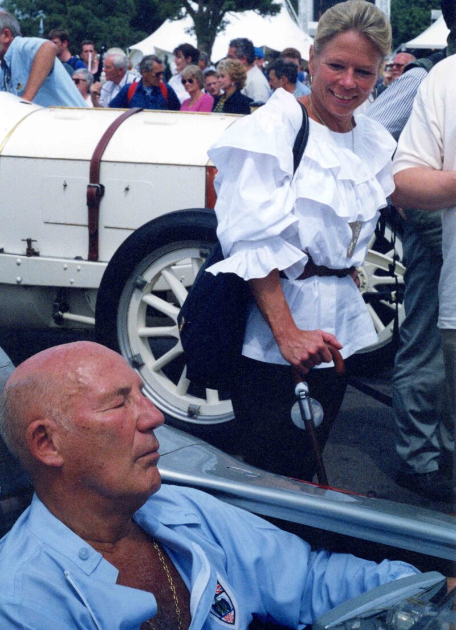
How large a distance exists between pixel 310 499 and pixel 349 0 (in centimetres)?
126

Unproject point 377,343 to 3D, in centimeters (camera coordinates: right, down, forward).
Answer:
(80, 15, 469)

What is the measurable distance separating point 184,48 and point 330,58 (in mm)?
8585

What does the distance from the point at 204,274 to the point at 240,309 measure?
13 cm

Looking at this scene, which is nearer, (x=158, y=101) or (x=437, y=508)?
(x=437, y=508)

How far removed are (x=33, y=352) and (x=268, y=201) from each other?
3.57 metres

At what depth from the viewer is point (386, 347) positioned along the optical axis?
4723mm

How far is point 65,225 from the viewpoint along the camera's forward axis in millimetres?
4297

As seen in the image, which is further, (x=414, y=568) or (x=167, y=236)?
(x=167, y=236)

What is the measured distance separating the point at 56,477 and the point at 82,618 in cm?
28

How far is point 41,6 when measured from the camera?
131ft

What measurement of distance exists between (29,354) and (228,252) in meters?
3.33

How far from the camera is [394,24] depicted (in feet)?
155

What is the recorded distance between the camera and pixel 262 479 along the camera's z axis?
2.02 metres

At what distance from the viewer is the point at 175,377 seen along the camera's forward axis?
4852 mm

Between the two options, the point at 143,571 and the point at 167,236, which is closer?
the point at 143,571

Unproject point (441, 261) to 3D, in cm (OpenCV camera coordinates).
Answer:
(83, -21, 339)

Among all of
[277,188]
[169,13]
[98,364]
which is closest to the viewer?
[98,364]

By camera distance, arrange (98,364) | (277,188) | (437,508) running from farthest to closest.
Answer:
1. (437,508)
2. (277,188)
3. (98,364)

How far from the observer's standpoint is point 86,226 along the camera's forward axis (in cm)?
427

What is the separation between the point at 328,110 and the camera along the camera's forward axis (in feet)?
7.12

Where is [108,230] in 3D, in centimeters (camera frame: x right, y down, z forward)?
(-58, -41, 424)

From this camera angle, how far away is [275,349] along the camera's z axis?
2197 millimetres
